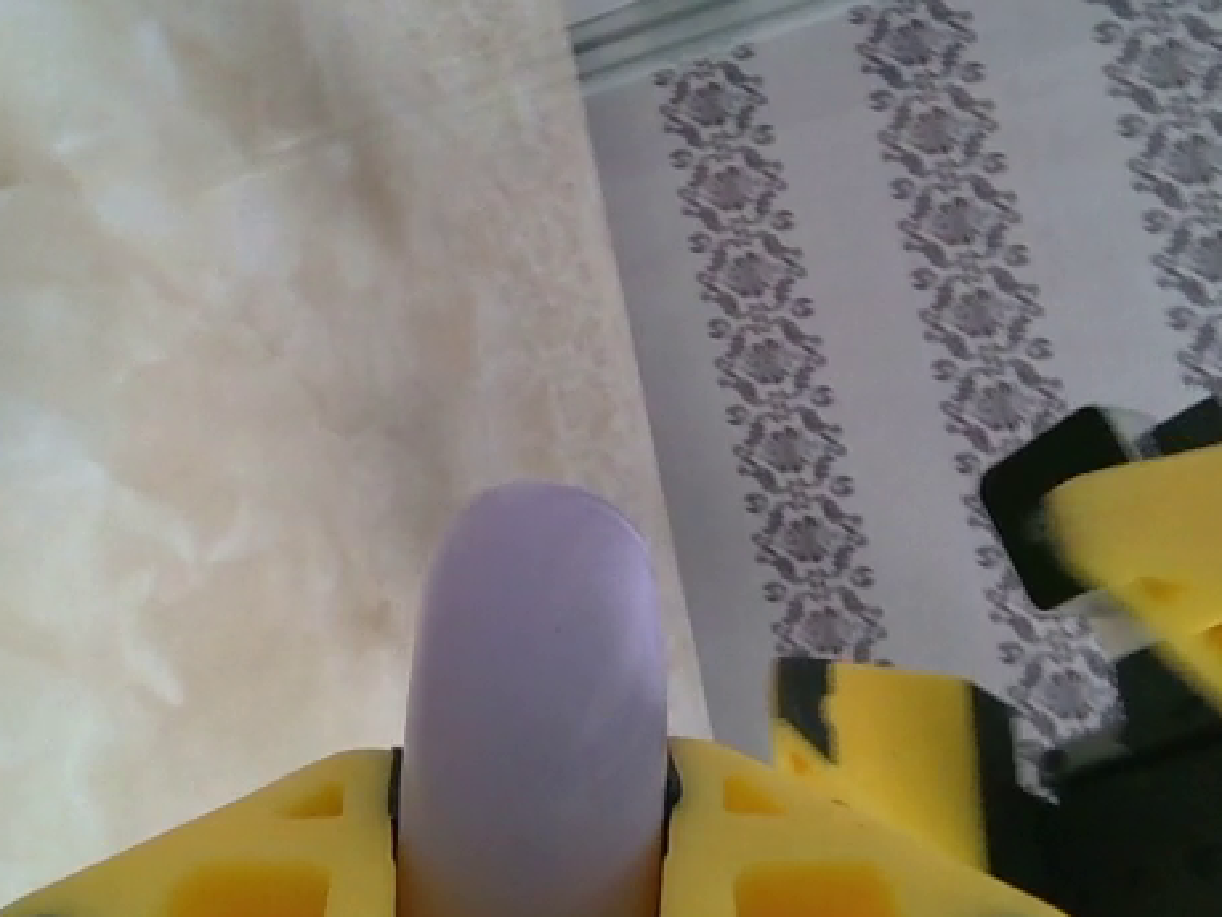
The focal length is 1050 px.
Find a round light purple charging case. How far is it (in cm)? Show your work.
Pixel: (529, 713)
Edges: (399, 767), (667, 775)
Size in the image = sqrt((667 - 399)^2 + (775 - 767)^2) = 268 px
Actual size: about 1.9 cm
Depth = focal length * actual size / size in the image = 1050 * 1.9 / 268 = 7.4 cm
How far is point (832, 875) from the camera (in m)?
0.07
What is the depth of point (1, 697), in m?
0.15
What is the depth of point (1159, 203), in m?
0.62
